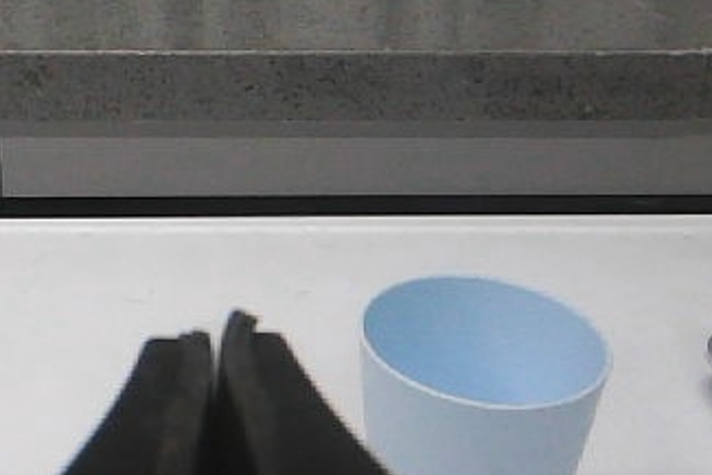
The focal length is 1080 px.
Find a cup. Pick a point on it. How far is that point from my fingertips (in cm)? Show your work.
Where the fingertips would meet: at (207, 469), depth ≈ 11.6 cm
Cup: at (485, 419), depth ≈ 31.0 cm
Ahead = object depth - fingertip depth = 31.0 - 11.6 = 19.4 cm
Right of the fingertips ≈ 7.9 cm
Down from the fingertips ≈ 4.1 cm
Distance = sqrt(ahead^2 + right^2 + down^2) = sqrt(19.4^2 + 7.9^2 + 4.1^2) = 21.3 cm
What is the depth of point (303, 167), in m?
0.57
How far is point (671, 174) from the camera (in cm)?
58.1
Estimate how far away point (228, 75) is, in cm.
53.6
